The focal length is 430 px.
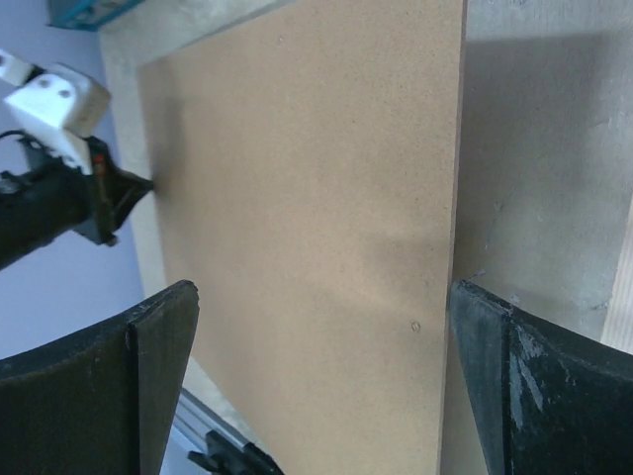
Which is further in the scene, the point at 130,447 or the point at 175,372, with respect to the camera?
the point at 175,372

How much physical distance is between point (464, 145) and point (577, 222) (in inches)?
2.40

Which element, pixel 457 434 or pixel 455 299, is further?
pixel 457 434

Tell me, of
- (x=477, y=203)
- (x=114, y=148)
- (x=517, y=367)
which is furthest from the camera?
(x=114, y=148)

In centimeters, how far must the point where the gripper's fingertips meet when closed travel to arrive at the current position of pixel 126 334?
6.9

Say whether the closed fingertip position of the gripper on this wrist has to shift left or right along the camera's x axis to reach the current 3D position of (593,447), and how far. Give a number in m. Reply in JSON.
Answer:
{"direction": "right", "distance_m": 0.043}

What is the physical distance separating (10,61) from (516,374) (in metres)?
0.36

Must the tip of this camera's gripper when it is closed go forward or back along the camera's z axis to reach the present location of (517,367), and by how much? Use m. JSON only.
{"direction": "back", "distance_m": 0.054}

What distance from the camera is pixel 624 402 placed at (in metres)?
0.06

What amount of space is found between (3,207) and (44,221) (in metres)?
0.03

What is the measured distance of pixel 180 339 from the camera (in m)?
0.13

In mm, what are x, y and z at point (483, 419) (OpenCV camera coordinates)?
(46, 50, 117)

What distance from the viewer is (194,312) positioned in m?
0.15

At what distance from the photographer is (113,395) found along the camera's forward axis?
92 mm

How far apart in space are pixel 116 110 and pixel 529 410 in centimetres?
51.9

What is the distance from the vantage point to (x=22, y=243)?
320 millimetres

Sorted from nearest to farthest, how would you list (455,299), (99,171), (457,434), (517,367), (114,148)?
1. (517,367)
2. (455,299)
3. (457,434)
4. (99,171)
5. (114,148)

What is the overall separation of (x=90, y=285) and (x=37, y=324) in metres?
0.07

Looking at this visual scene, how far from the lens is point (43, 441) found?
0.07 metres

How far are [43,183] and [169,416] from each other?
0.29 metres

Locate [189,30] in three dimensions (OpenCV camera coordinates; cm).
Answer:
(-10.3, -16.8, 35.2)

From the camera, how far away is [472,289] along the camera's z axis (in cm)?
13.1

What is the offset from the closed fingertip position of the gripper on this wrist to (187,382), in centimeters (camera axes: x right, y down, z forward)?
(-16.2, 16.2, 38.2)

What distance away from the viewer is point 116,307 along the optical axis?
58.5 centimetres

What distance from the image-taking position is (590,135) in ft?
0.55

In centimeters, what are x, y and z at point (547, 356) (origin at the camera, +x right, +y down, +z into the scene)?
(4.6, 2.3, 8.3)
